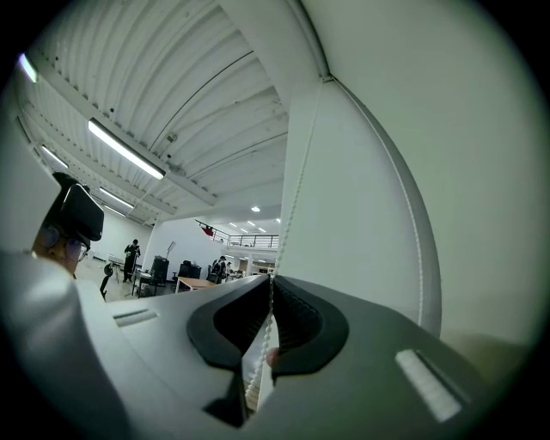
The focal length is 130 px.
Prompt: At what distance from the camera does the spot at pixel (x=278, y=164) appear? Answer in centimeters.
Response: 138.7 cm, roughly.

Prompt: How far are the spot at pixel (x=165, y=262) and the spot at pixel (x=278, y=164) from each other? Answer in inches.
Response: Roughly 170.0 in.

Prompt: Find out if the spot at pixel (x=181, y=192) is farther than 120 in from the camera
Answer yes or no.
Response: no

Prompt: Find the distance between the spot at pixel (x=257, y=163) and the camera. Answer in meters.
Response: It's 1.407 m away.

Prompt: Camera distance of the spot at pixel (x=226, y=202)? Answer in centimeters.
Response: Roughly 201.7 cm.

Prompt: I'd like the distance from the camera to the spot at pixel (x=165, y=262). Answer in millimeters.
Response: 3110 mm or so.

